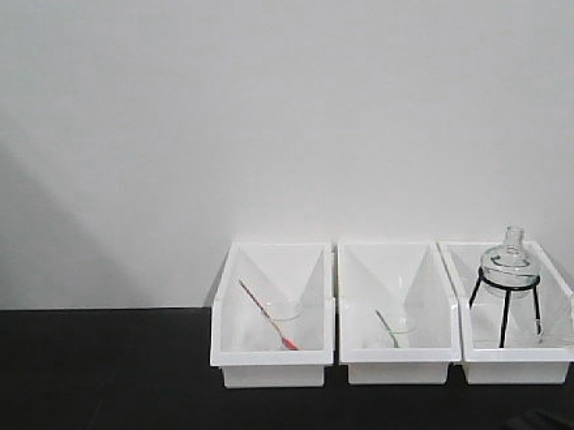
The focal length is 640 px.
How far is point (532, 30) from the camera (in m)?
0.881
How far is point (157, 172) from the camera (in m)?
0.939
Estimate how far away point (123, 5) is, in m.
0.853
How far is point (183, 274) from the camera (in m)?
1.008
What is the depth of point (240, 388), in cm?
83.6
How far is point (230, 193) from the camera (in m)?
0.958
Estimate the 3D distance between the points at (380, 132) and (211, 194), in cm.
26.5
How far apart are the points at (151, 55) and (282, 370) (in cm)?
46.4
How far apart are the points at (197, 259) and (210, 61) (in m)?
0.301
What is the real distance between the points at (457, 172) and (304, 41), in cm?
28.9
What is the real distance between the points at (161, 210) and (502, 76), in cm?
53.3
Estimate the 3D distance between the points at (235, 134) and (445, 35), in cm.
32.3
